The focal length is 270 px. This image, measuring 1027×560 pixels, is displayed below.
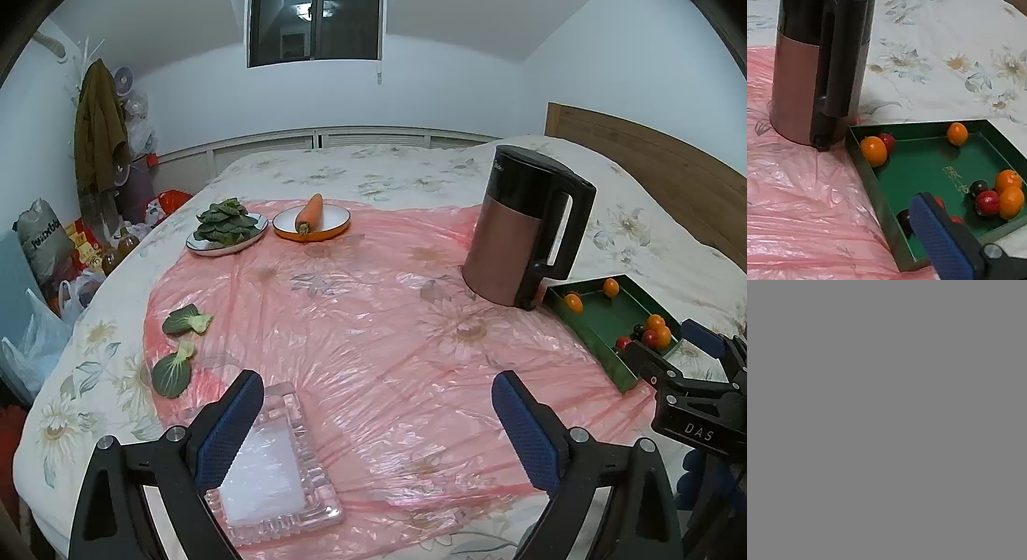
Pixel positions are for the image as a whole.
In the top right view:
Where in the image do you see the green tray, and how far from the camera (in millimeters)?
(983, 152), 472 millimeters

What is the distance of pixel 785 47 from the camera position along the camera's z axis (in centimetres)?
31.5

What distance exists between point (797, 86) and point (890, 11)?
2.812 ft

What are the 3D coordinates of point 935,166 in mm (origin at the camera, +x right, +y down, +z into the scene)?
(76, 41, 401)

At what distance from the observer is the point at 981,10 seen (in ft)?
2.962

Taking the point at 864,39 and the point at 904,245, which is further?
the point at 864,39

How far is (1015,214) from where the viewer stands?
325 mm

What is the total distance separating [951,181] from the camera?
0.384 m

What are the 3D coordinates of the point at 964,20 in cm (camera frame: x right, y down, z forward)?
(30.6, -40.8, 87.5)

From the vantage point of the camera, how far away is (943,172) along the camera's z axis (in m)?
0.395

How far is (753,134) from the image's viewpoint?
0.353 metres

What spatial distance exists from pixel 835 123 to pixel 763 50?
1.119 ft

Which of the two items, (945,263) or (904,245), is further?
(904,245)

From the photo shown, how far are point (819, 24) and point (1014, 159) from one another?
39.5 centimetres

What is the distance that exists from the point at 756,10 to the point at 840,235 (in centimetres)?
98.7

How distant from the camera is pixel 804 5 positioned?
27.3cm

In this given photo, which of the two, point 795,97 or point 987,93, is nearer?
point 795,97

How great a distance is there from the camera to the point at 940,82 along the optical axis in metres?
0.656
